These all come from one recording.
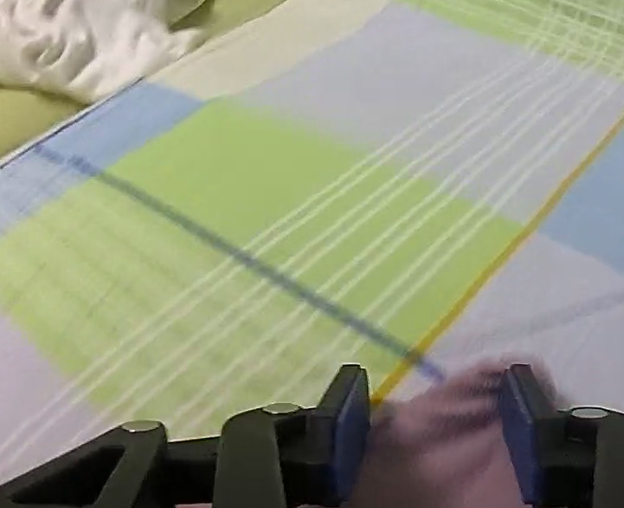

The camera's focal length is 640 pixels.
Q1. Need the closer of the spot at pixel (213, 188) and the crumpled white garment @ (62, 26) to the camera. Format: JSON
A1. {"result": "spot at pixel (213, 188)"}

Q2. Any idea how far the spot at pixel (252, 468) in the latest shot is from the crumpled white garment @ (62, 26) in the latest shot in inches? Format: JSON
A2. {"result_in": 15.2}

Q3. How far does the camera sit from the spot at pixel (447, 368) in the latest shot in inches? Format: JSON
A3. {"result_in": 7.4}

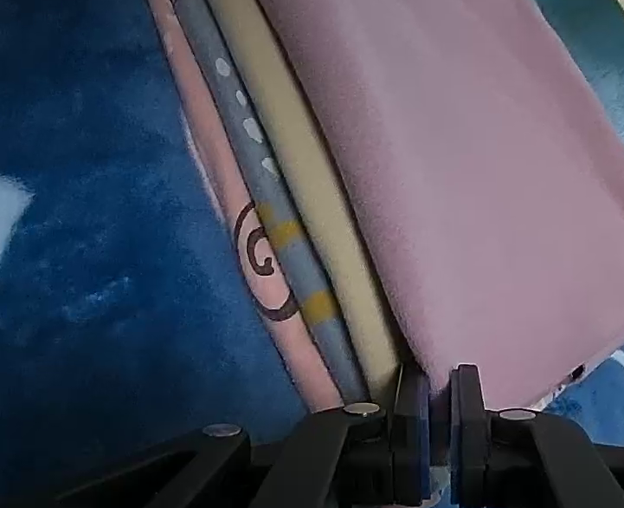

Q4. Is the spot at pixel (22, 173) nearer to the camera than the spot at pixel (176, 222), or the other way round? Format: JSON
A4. {"result": "spot at pixel (22, 173)"}

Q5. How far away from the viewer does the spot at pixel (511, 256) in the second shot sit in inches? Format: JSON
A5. {"result_in": 7.5}

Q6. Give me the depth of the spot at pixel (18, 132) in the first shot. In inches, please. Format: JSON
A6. {"result_in": 13.8}

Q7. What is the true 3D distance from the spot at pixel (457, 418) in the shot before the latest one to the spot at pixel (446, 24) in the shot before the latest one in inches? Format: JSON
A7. {"result_in": 10.9}

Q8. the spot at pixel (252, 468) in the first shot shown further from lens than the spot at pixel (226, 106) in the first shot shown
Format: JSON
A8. {"result": false}

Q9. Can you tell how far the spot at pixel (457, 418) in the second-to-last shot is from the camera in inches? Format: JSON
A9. {"result_in": 6.1}

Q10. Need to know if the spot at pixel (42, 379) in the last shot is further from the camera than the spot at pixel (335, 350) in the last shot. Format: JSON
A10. {"result": false}

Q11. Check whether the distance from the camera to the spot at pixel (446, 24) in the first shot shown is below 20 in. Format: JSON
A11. {"result": true}

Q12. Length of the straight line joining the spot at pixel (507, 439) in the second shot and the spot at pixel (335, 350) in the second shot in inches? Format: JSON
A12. {"result_in": 3.3}

